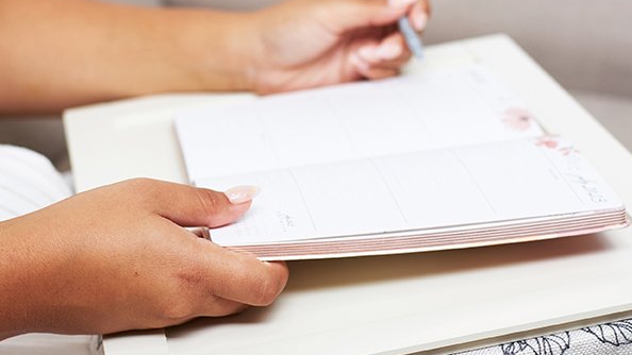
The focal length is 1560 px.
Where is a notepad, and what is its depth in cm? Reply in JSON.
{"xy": [393, 167], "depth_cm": 72.7}
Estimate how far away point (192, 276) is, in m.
0.65
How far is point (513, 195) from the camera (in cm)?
69.1
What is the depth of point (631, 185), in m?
0.75
